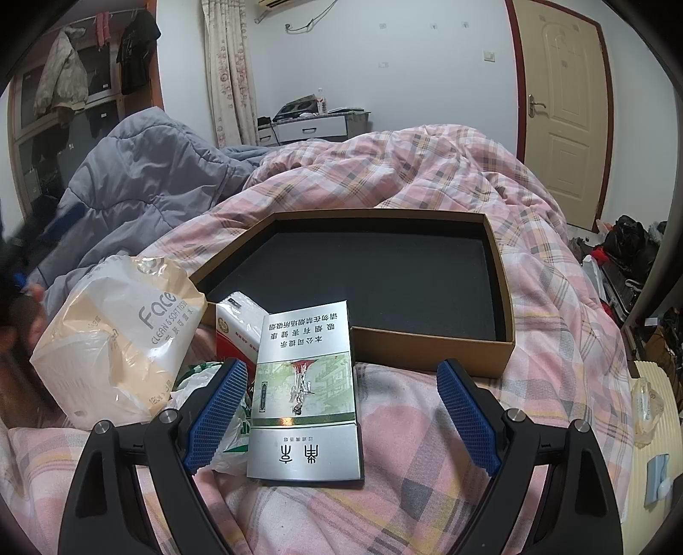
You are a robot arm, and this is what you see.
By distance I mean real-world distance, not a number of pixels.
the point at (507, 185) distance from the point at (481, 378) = 51.5 centimeters
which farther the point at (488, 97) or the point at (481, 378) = the point at (488, 97)
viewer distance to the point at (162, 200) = 44.5 centimeters
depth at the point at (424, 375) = 14.2 centimeters
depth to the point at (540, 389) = 12.4 centimeters
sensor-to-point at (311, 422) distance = 11.0 centimeters
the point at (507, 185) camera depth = 46.2 centimeters
